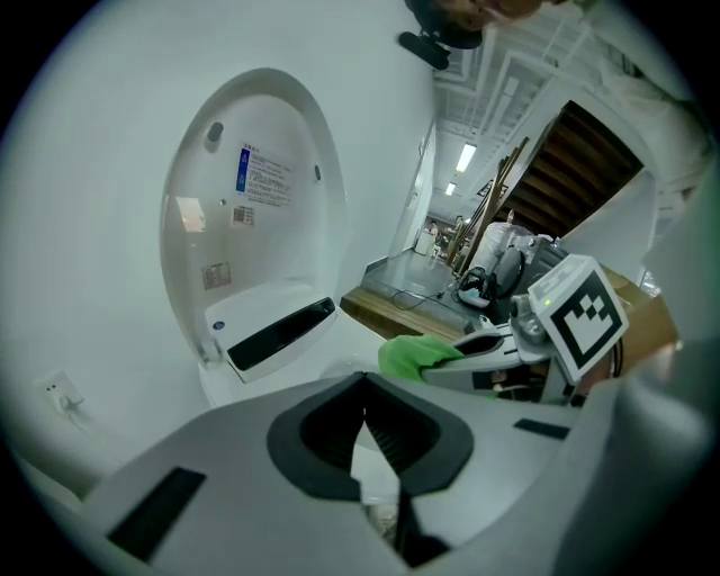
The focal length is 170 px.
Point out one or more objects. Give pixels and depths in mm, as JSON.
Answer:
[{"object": "cloth", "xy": [414, 354], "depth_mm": 169}, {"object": "raised lid", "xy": [258, 214], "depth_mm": 278}]

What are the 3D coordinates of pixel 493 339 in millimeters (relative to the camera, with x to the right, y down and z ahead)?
(144, 51, 149)

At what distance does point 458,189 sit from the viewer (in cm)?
355.6

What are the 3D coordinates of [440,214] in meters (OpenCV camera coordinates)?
(2.183, -2.047, 3.995)

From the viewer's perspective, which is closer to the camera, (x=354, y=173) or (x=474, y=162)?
(x=354, y=173)

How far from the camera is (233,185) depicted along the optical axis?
8.51 inches

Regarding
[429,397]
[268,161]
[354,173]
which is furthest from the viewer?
[354,173]

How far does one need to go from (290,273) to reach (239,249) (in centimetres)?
14.5

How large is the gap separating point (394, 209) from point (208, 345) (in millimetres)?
1731

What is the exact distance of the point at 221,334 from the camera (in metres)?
0.236

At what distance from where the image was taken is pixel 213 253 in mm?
217

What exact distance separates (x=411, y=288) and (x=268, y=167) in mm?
1430

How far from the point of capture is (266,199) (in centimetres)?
28.4

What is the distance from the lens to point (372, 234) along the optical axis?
1279 millimetres

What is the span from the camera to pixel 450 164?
2702 mm

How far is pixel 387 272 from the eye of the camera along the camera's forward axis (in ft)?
5.816

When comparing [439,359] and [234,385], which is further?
[234,385]

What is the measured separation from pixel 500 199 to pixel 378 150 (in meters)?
2.542
